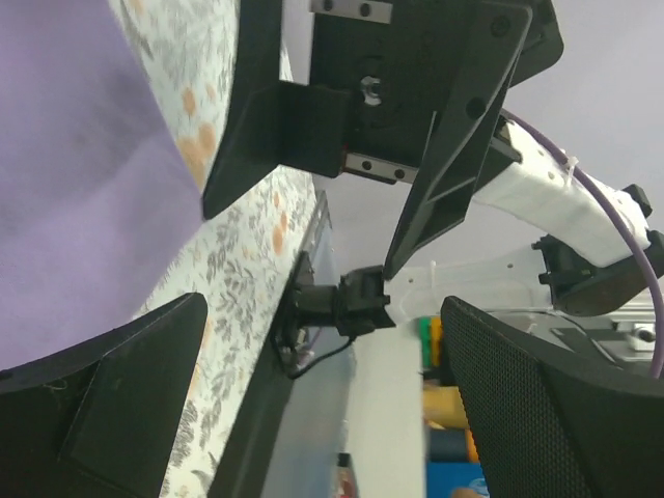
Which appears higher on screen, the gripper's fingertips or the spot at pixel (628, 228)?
The spot at pixel (628, 228).
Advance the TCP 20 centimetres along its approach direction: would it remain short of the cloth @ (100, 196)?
No.
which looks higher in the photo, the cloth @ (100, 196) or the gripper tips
The cloth @ (100, 196).
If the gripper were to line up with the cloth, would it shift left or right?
Left.
